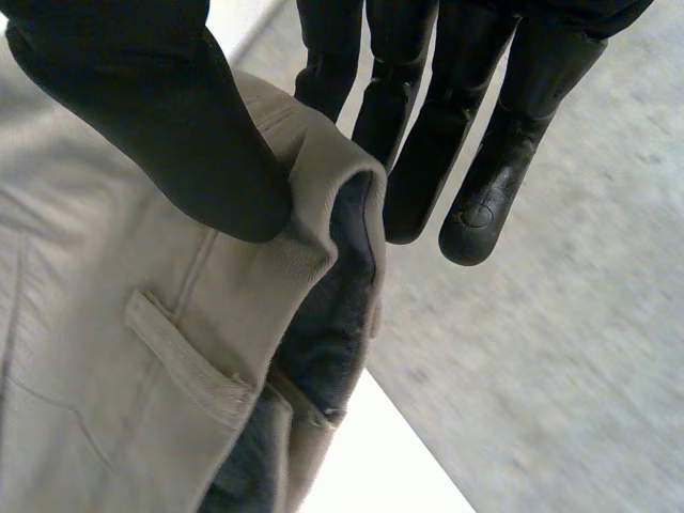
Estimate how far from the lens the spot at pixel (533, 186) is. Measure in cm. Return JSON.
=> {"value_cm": 68.8}
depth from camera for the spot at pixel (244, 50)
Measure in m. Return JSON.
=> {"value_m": 0.946}
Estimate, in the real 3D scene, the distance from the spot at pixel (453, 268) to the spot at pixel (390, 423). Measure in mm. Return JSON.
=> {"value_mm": 284}
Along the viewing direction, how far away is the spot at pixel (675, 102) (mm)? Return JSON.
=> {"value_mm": 613}
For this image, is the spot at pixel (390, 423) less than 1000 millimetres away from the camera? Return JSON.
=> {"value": true}
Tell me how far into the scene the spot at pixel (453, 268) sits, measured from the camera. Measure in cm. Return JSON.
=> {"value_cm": 73.3}
